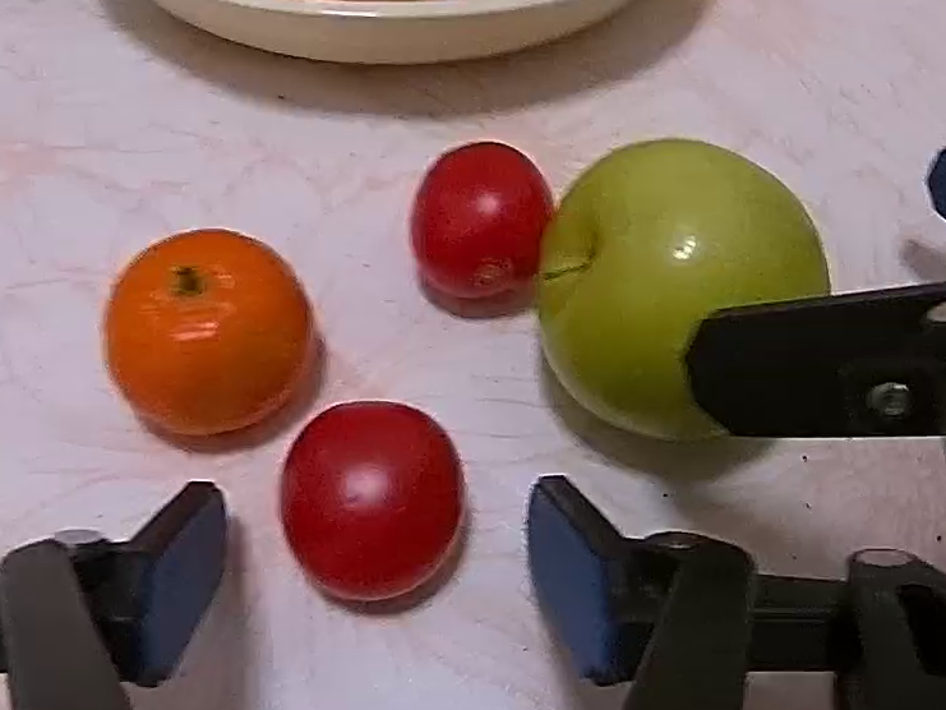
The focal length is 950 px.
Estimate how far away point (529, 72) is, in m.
0.24
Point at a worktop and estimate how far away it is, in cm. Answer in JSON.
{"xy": [844, 14], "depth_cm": 26.1}
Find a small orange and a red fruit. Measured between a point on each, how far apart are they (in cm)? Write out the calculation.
Small orange: at (206, 327), depth: about 16.1 cm
Red fruit: at (372, 519), depth: about 14.7 cm
Gap across the image: about 4.1 cm
Depth gap = 16.1 - 14.7 = 1.4 cm
Distance = sqrt(gap across the image^2 + depth gap^2) = sqrt(4.1^2 + 1.4^2) = 4.3 cm
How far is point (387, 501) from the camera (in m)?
0.15
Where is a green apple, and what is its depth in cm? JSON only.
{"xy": [665, 257], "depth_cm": 14.9}
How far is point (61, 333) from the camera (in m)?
0.19
